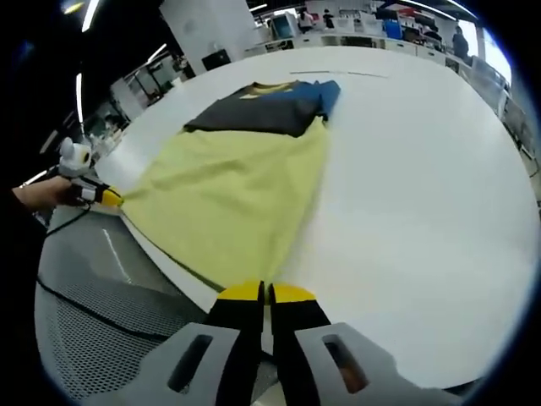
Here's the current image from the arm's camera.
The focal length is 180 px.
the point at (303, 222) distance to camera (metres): 0.16
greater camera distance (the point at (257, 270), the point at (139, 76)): point at (139, 76)
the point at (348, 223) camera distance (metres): 0.15
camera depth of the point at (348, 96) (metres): 0.27
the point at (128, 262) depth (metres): 0.21
